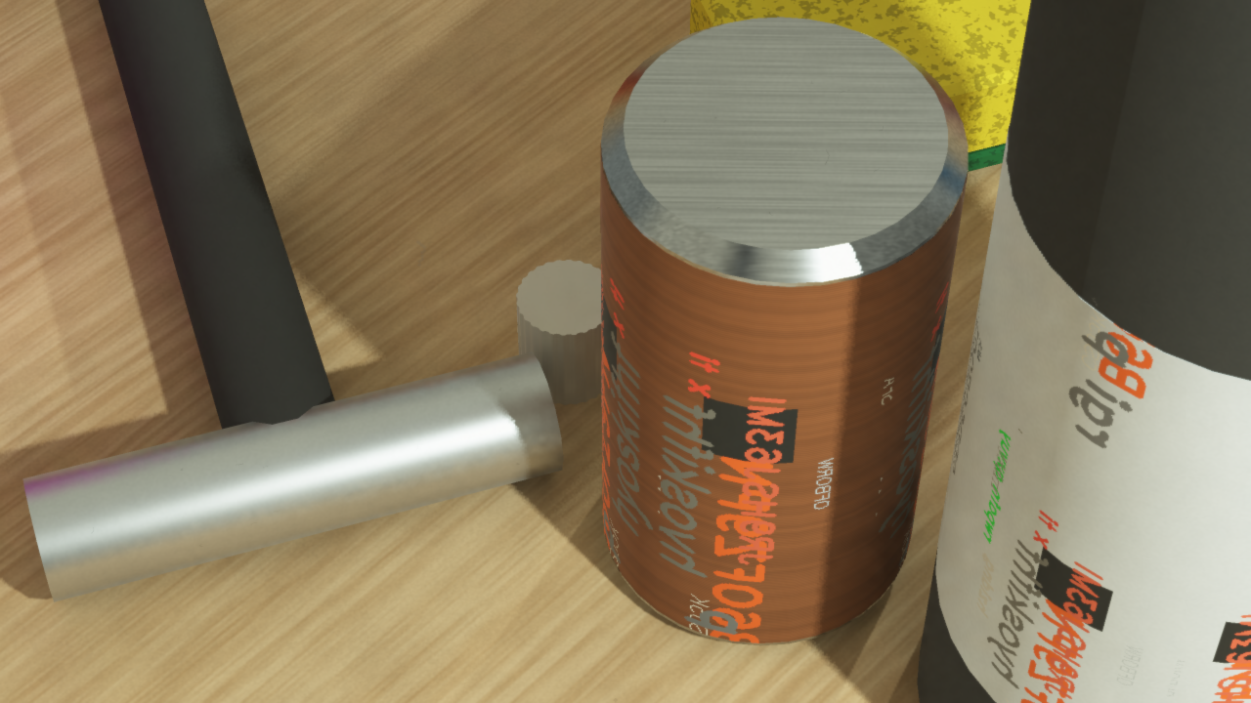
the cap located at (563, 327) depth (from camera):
21.8 inches
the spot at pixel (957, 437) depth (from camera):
18.4 inches
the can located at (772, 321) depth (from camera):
17.6 inches
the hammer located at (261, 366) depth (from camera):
21.5 inches
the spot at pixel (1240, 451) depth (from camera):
15.3 inches
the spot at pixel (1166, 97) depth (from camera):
13.7 inches
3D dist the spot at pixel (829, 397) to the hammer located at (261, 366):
5.5 inches
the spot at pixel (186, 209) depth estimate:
22.7 inches
